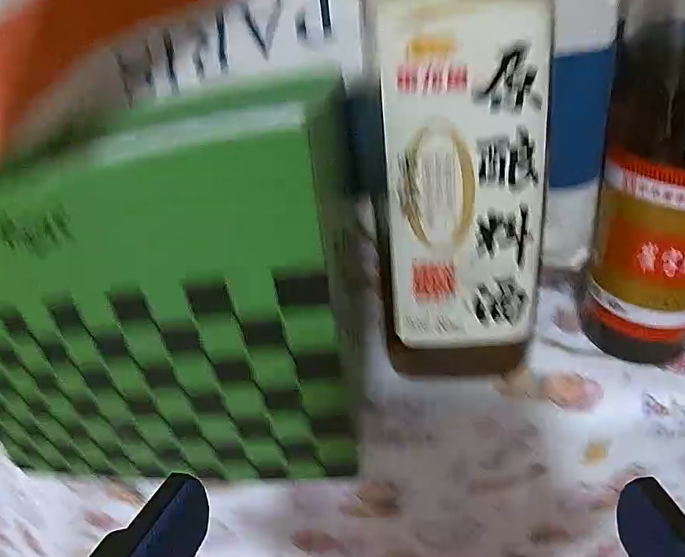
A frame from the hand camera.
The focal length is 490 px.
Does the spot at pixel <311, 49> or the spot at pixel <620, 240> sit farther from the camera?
The spot at pixel <311, 49>.
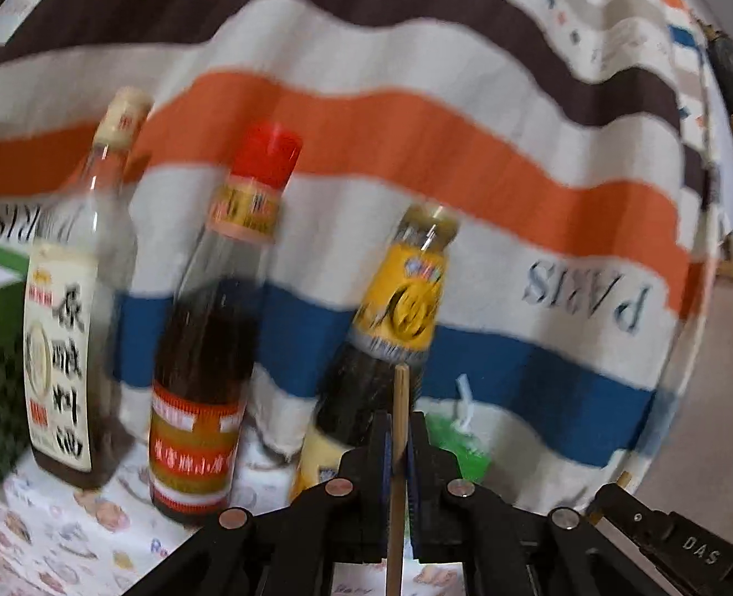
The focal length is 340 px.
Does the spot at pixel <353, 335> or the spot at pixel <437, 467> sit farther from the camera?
The spot at pixel <353, 335>.
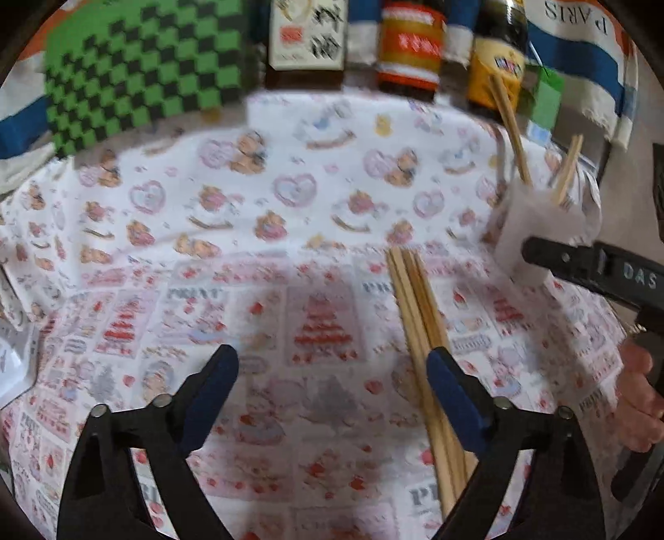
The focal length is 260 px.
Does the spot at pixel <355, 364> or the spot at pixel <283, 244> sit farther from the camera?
The spot at pixel <283, 244>.
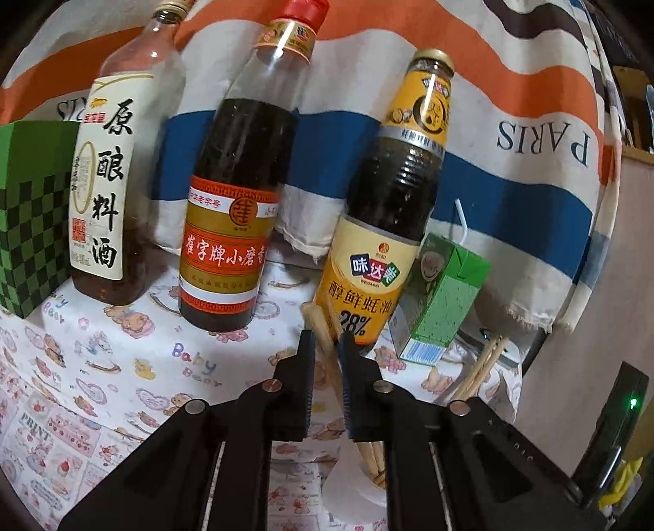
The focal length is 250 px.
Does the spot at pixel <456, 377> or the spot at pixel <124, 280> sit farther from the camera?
The spot at pixel <456, 377>.
